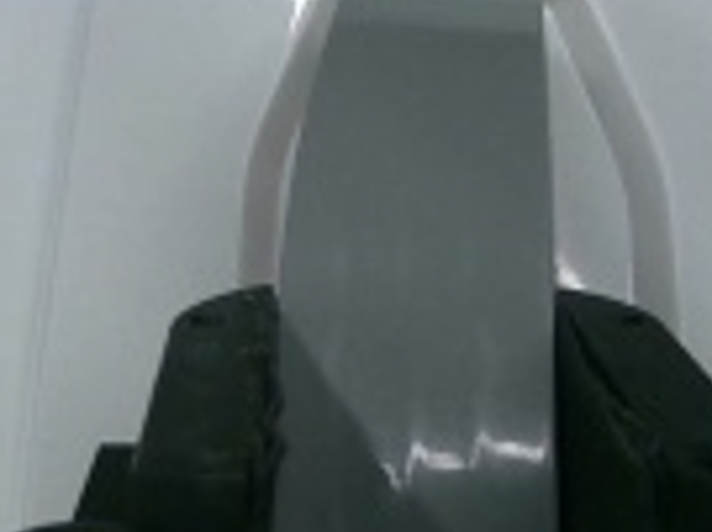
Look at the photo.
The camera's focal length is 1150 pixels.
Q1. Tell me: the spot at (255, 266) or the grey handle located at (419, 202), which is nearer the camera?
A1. the grey handle located at (419, 202)

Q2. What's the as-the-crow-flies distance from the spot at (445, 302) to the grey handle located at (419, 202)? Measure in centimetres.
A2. 0.9 cm

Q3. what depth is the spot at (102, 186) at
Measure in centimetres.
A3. 14.6 cm

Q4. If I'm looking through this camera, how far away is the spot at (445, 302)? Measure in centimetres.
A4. 8.7 cm

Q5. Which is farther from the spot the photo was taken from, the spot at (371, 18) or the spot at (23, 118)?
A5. the spot at (23, 118)

